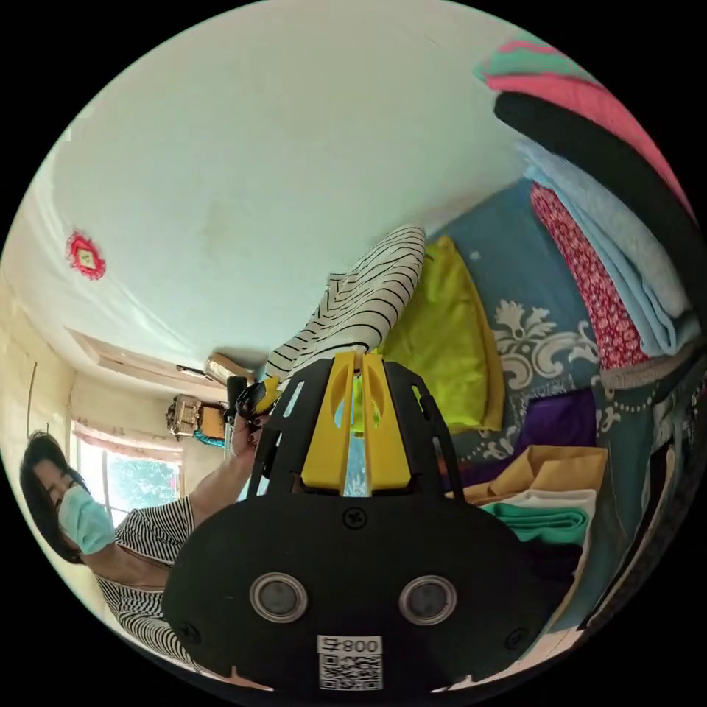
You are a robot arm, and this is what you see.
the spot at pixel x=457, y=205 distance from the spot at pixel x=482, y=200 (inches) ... 3.4
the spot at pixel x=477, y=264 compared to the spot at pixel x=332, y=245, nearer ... spot at pixel x=477, y=264
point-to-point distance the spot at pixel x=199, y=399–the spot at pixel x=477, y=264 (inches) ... 168.3
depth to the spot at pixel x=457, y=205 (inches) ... 18.5
